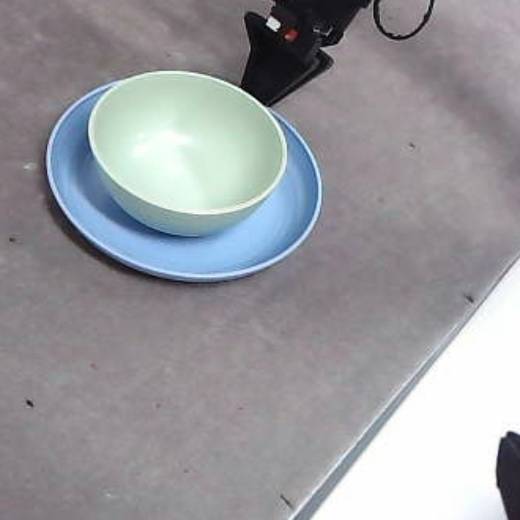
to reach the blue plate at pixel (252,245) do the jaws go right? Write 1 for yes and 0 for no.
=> 1
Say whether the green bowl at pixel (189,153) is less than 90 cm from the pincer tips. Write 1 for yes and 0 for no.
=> 1
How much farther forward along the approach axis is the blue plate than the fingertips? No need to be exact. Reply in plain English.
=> About 38 cm along the axis.
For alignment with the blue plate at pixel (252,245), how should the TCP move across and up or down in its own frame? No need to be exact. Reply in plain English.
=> The gripper should go 1 cm to the right and 8 cm down.
